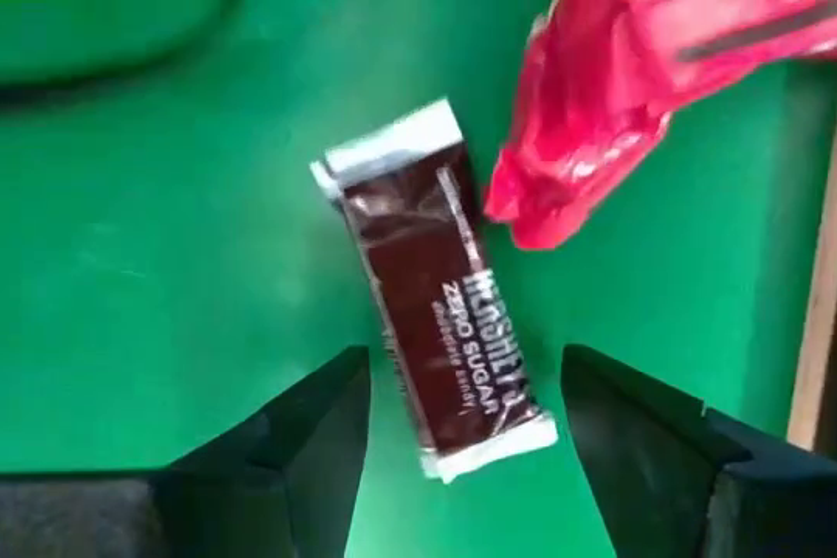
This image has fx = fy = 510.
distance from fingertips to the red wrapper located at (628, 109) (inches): 2
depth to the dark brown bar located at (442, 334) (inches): 4
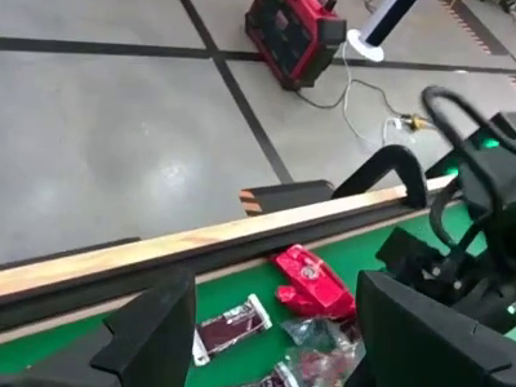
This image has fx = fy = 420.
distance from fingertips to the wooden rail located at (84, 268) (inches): 9
